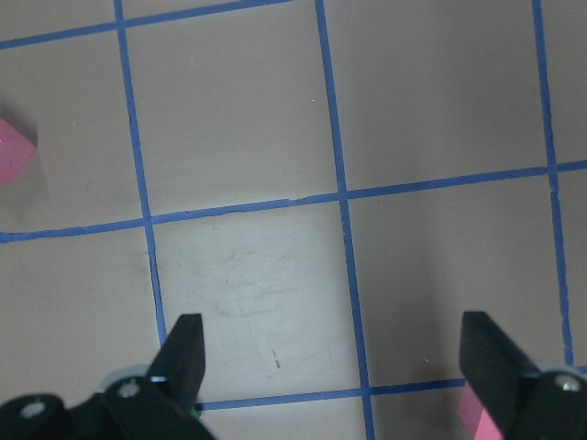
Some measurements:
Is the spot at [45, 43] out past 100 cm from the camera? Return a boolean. False
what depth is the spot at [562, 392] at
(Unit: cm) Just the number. 9.6
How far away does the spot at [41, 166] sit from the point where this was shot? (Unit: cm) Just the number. 52.6
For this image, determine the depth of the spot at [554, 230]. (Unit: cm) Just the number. 49.0
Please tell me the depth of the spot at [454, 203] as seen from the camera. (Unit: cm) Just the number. 49.7
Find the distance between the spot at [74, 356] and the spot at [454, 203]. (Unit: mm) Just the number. 496
